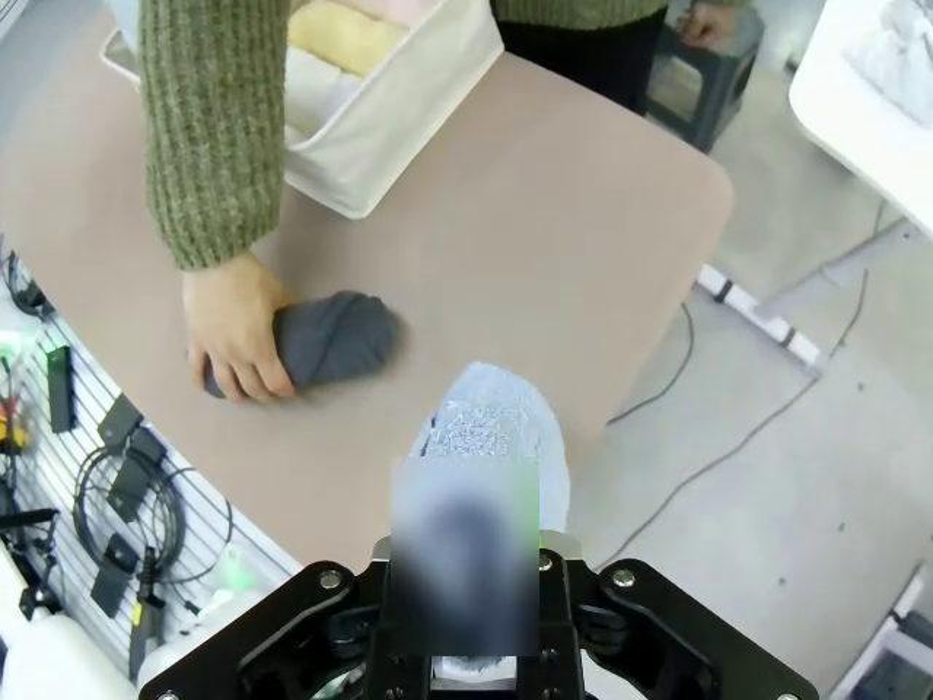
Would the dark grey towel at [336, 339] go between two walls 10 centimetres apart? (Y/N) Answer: Y
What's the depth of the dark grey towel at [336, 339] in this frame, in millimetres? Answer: 463 millimetres
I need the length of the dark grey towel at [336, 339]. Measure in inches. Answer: 4.4 inches
